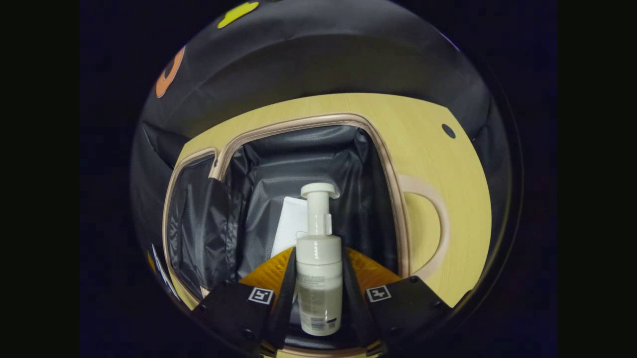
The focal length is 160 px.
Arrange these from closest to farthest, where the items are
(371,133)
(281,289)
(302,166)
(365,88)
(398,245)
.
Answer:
(281,289) < (398,245) < (371,133) < (302,166) < (365,88)

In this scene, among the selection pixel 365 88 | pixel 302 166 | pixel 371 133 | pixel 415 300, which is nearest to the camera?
pixel 415 300

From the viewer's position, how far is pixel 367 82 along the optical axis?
1.205ft

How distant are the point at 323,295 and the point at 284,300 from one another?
0.150ft

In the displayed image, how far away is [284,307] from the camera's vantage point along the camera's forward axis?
0.061 meters

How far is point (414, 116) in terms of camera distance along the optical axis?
0.303 metres

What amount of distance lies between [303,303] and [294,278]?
0.037 m

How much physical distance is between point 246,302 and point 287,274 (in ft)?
0.140

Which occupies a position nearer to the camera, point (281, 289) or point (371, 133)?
point (281, 289)

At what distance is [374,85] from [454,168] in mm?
360

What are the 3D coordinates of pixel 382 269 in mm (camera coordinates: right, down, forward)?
(45, 59, 95)

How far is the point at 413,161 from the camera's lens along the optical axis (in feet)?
0.848

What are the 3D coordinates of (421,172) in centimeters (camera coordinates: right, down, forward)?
(18.4, -4.3, 24.7)

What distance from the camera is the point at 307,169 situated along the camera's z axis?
27.0 cm

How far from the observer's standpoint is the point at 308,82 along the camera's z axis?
0.377 m

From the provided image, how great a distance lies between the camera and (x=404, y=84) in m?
0.349

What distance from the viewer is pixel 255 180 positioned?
283 mm

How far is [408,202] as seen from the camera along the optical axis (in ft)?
0.764

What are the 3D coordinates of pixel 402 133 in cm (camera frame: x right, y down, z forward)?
(17.8, -14.5, 28.7)

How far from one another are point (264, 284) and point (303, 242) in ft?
0.151

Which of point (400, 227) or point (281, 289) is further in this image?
point (400, 227)

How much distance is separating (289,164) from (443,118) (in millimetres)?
421

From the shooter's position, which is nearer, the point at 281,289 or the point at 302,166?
the point at 281,289
